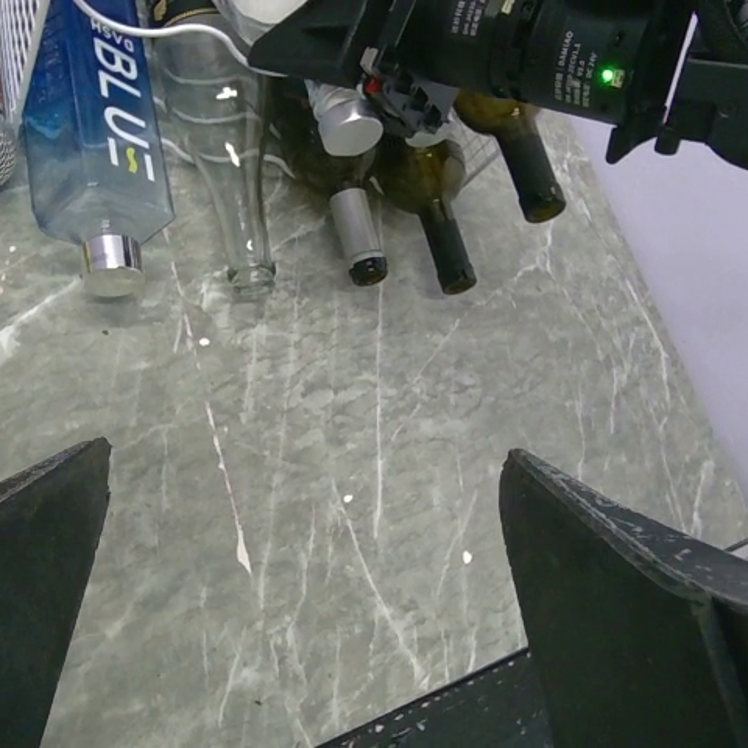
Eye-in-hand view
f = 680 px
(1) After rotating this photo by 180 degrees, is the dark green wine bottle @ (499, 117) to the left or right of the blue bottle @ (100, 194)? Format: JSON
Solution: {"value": "left"}
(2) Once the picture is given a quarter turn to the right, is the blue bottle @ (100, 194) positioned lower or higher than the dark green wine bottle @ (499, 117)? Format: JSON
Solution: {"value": "higher"}
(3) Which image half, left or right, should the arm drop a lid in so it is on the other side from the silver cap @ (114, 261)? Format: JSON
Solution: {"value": "right"}
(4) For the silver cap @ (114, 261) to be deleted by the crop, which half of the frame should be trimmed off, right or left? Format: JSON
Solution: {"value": "left"}
